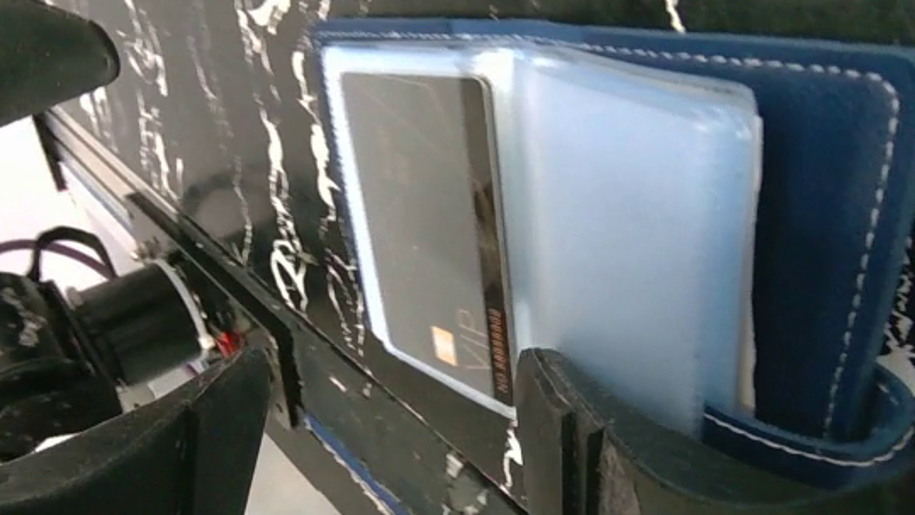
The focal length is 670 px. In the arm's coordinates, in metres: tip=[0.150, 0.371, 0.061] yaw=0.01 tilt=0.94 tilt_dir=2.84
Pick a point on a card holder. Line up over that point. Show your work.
Card holder: at (851, 111)
Going straight down, the gripper lands at: (491, 307)
Gap right in the image: about 0.060 m
Gap up in the image: about 0.070 m
Image right, in the arm's axes = (cos(yaw), sin(yaw)) = (cos(0.01), sin(0.01)) = (1.000, 0.010)
Image up, in the arm's axes = (-sin(yaw), cos(yaw)) = (-0.010, 1.000)
Move = gap right * image right + gap up * image up = 0.060 * (1.000, 0.010) + 0.070 * (-0.010, 1.000) = (0.059, 0.071) m
New position = tip + move = (0.150, 0.371) + (0.059, 0.071) = (0.209, 0.442) m
Distance to move = sqrt(0.059^2 + 0.071^2) = 0.092 m
Lined up to begin with (within 0.02 m)? 0.092 >= 0.02, so no
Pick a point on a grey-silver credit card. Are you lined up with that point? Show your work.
Grey-silver credit card: at (420, 131)
Going straight down, the gripper lands at: (491, 307)
Gap right in the image: about -0.028 m
Gap up in the image: about 0.037 m
Image right, in the arm's axes = (cos(yaw), sin(yaw)) = (cos(0.01), sin(0.01)) = (1.000, 0.010)
Image up, in the arm's axes = (-sin(yaw), cos(yaw)) = (-0.010, 1.000)
Move = gap right * image right + gap up * image up = -0.028 * (1.000, 0.010) + 0.037 * (-0.010, 1.000) = (-0.028, 0.037) m
New position = tip + move = (0.150, 0.371) + (-0.028, 0.037) = (0.122, 0.408) m
Distance to move = sqrt((-0.028)^2 + 0.037^2) = 0.046 m
Lined up (within 0.02 m)? 0.046 >= 0.02, so no
